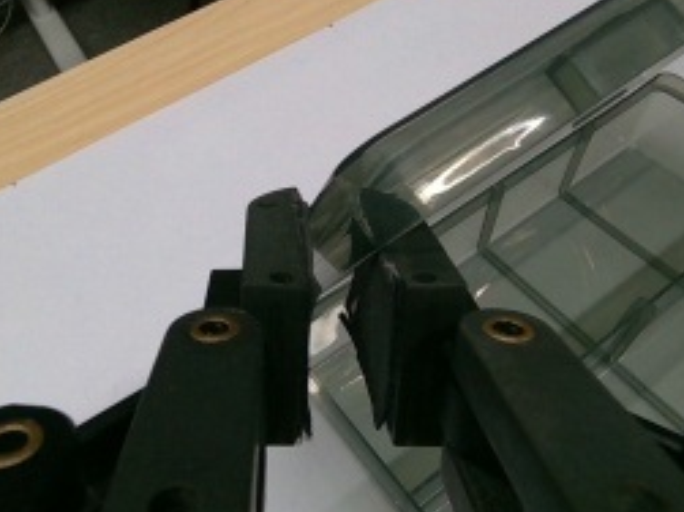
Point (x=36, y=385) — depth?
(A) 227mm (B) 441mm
A
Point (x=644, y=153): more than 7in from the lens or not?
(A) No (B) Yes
B
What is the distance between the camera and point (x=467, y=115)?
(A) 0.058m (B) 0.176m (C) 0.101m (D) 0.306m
C
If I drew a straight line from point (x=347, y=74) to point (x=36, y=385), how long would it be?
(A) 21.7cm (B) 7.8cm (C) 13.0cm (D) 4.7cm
A
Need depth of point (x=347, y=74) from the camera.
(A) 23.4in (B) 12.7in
B
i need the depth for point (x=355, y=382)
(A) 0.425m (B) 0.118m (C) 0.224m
C
